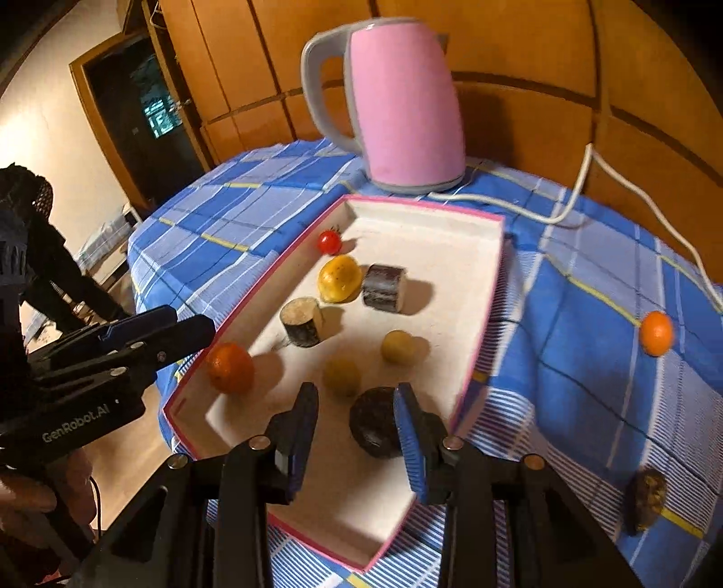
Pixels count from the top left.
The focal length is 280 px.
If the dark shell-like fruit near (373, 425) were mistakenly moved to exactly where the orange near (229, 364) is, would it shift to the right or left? left
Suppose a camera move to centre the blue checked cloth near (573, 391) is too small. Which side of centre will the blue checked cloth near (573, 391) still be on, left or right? right
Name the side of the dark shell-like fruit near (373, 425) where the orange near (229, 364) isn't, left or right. right
